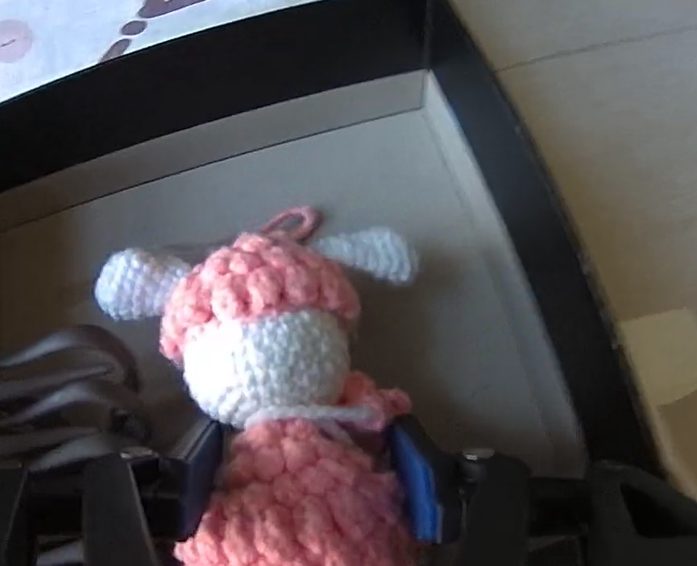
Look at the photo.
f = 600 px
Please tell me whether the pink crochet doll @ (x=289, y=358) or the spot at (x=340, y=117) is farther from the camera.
That's the spot at (x=340, y=117).
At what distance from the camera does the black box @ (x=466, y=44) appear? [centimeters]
Close to 17.1 centimeters.
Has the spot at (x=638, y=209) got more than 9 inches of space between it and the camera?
Yes
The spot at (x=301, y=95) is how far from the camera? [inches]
Estimated at 8.4 inches.
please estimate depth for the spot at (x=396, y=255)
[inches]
It's 7.7 inches away.
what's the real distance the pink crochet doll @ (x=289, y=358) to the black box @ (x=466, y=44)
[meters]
Somewhere around 0.110 meters.
